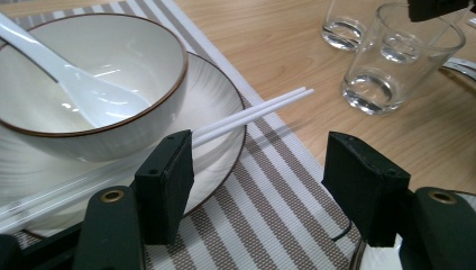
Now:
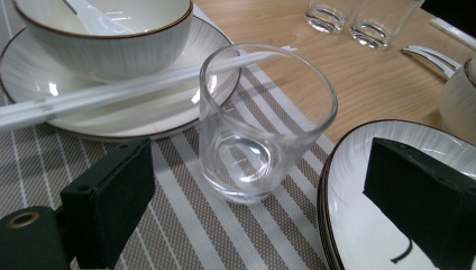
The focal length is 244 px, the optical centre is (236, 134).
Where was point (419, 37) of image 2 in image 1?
[456, 44]
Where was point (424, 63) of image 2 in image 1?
[464, 81]
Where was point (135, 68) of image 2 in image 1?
[122, 152]
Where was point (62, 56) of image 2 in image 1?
[37, 148]
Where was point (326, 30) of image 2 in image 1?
[345, 47]
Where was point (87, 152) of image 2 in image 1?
hidden
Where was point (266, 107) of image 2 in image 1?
[279, 162]
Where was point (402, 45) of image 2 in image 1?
[436, 58]
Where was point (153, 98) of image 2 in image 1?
hidden
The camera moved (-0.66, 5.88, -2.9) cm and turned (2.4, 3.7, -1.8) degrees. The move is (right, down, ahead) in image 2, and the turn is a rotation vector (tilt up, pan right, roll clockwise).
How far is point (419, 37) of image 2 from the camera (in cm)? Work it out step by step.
Match in image 1: (456, 44)
Lens distortion: small
Without the rotation = (456, 44) rotated by (-2.4, -3.7, 1.8) degrees = (429, 66)
Disparity in y = 66 - 37 = 29 px
Pixels from centre = 66 - 134 = -68 px
Depth = (focal length * move down - pixels from centre * move ahead) / disparity = (244 * 5.88 - (-68) * (-2.9)) / 29 = (1434.72 - 197.2) / 29 = 1237.52 / 29 = 42.7 cm
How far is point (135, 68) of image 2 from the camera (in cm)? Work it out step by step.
Match in image 1: (122, 152)
Lens distortion: small
Without the rotation = (122, 152) rotated by (-2.4, -3.7, 1.8) degrees = (101, 159)
Disparity in y = 159 - 68 = 91 px
Pixels from centre = 159 - 134 = 25 px
Depth = (focal length * move down - pixels from centre * move ahead) / disparity = (244 * 5.88 - 25 * (-2.9)) / 91 = (1434.72 - (-72.5)) / 91 = 1507.22 / 91 = 16.6 cm
